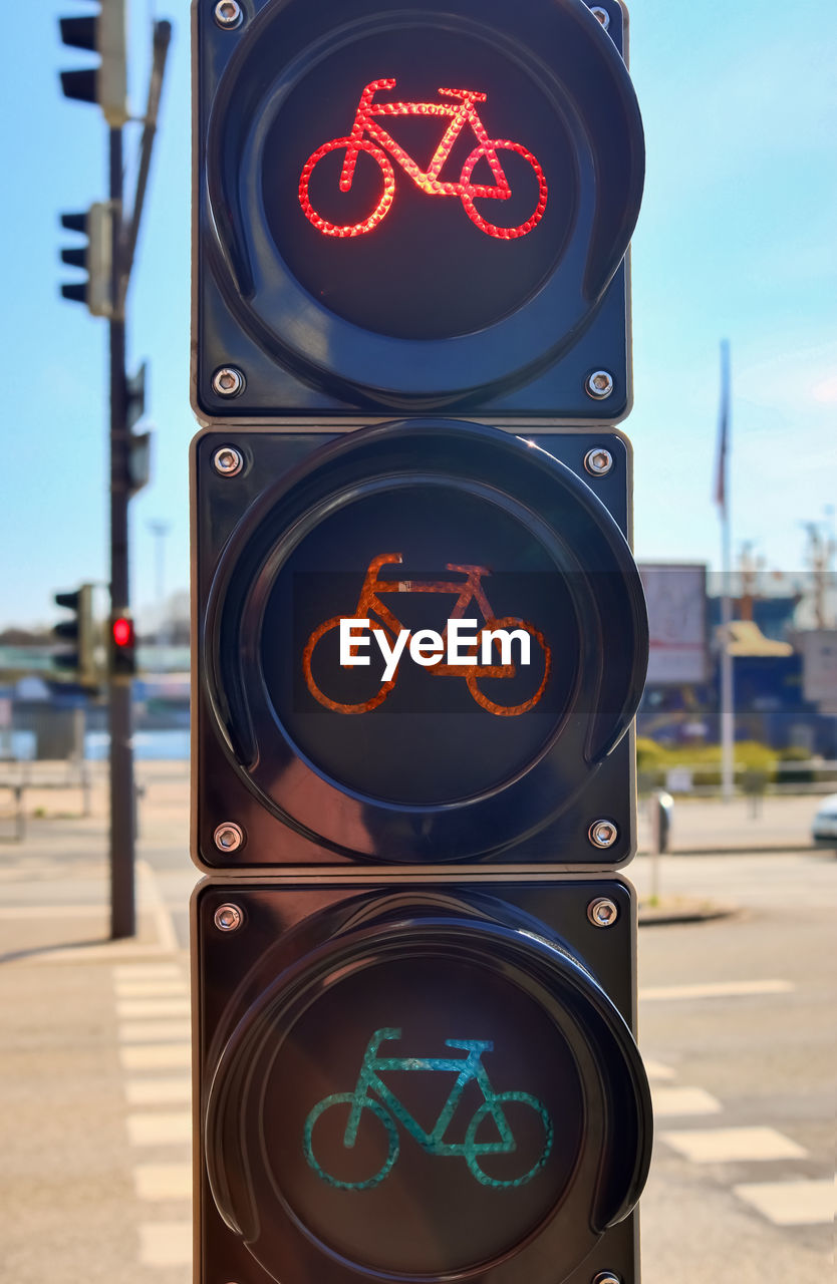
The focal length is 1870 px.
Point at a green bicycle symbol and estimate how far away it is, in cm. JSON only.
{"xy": [440, 1128], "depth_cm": 62.3}
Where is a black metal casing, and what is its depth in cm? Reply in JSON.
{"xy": [428, 720], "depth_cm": 63.0}
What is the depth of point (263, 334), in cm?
63.8
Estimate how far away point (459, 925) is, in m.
0.62
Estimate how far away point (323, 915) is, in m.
0.63
